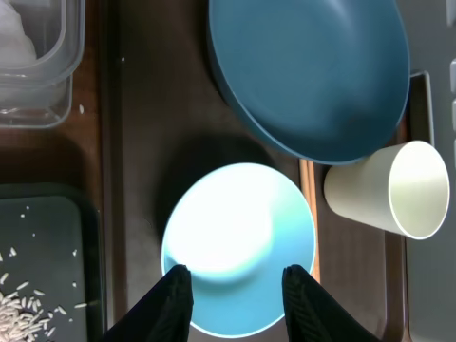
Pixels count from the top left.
1. Tell the distance of the fingers tips to the light blue bowl at (239,231).
16.5cm
